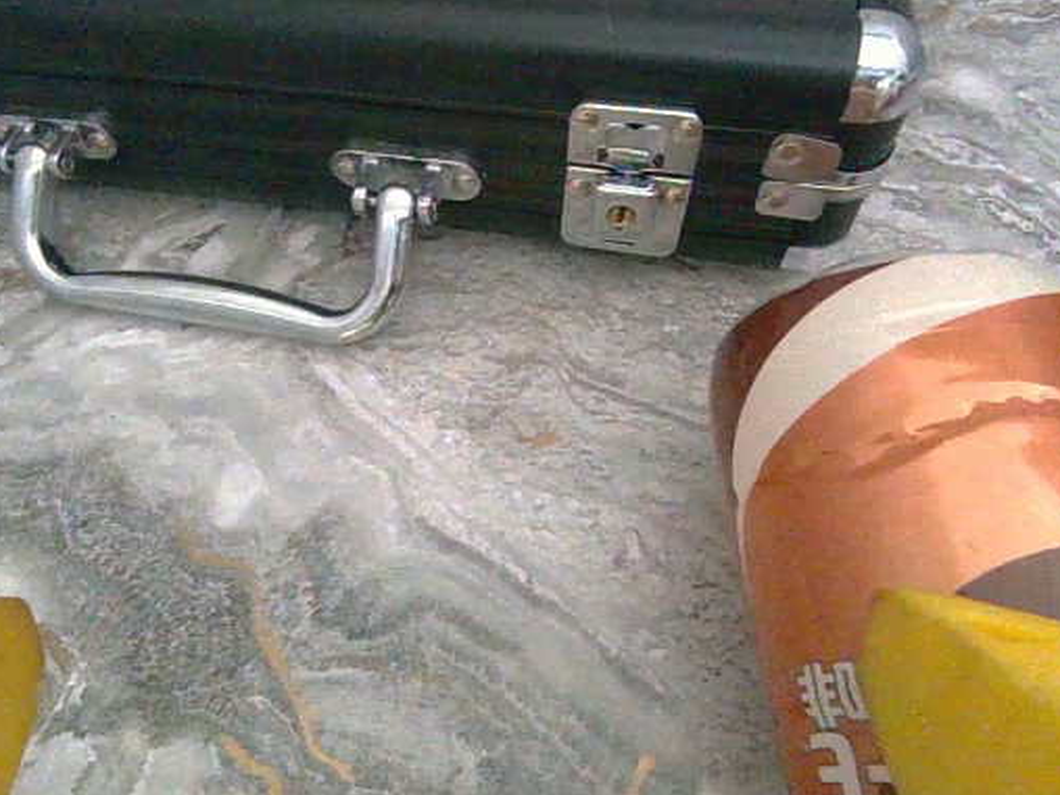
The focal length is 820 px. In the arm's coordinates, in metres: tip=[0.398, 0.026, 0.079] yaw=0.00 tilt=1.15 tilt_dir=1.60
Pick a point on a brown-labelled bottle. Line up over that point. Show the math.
Brown-labelled bottle: at (923, 458)
Spot straight below the gripper: (460, 768)
Offset right in the image ≈ 0.061 m
Offset up in the image ≈ 0.022 m
Image right, in the arm's axes = (cos(yaw), sin(yaw)) = (cos(0.00), sin(0.00)) = (1.000, 0.000)
Image up, in the arm's axes = (-sin(yaw), cos(yaw)) = (0.000, 1.000)
Move = offset right × image right + offset up × image up = 0.061 × (1.000, 0.000) + 0.022 × (0.000, 1.000) = (0.061, 0.022) m
New position = tip + move = (0.398, 0.026) + (0.061, 0.022) = (0.459, 0.048) m
Distance to move = √(0.061² + 0.022²) = 0.065 m
Lined up before moving (within 0.02 m)? 0.065 ≥ 0.02, so no
